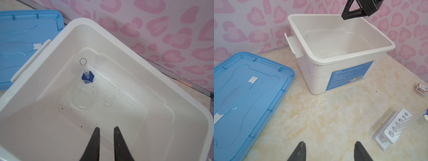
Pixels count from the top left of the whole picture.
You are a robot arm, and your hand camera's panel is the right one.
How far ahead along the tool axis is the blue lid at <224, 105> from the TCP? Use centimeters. 20.3 cm.
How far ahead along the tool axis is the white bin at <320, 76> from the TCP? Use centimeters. 23.6 cm.
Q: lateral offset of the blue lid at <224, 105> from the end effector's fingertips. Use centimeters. Left: 29.5 cm.
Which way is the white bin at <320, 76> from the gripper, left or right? Left.
